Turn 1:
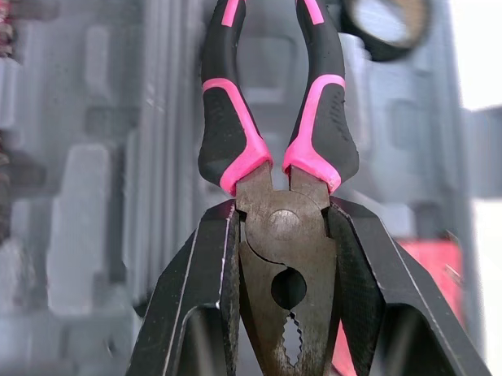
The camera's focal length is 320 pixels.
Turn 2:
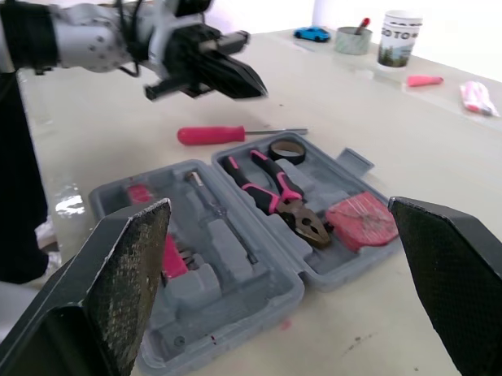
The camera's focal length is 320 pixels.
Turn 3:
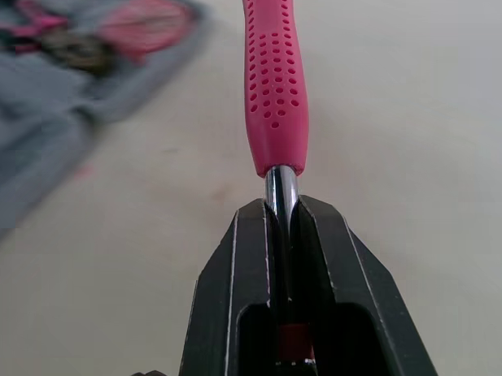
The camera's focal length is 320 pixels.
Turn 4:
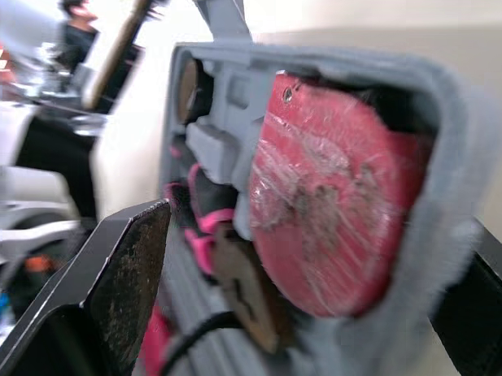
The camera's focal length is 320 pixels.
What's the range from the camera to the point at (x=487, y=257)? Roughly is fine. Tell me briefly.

Roughly 62 mm.

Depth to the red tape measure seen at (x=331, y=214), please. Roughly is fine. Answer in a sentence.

The depth is 79 mm.

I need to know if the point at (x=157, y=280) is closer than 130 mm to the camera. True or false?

True.

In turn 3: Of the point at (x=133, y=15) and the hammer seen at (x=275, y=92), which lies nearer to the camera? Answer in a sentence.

It looks like the hammer seen at (x=275, y=92) is nearer.

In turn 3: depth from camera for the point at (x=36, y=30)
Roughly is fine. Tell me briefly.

Close to 219 mm.

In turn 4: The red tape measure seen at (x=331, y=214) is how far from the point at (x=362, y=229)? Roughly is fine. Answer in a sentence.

It's about 12 mm.

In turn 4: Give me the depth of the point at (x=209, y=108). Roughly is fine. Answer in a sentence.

Its depth is about 190 mm.

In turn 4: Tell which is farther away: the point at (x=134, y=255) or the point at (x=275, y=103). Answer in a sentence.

The more distant is the point at (x=275, y=103).

